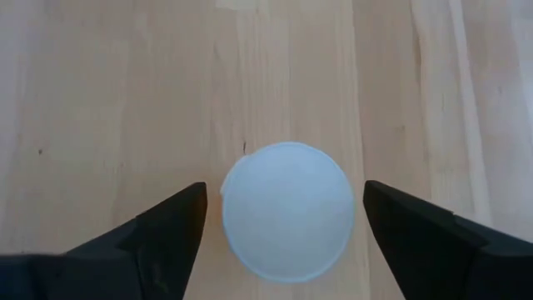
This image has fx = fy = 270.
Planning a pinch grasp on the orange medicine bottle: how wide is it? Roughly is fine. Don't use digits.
Forty-three millimetres

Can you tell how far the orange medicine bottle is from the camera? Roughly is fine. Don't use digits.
Eighty-eight millimetres

